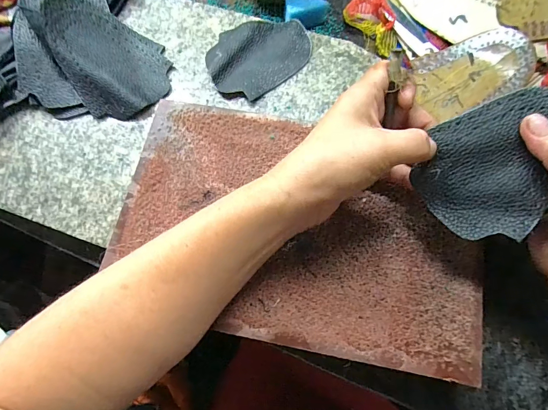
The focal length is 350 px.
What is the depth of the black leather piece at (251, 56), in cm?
34.9
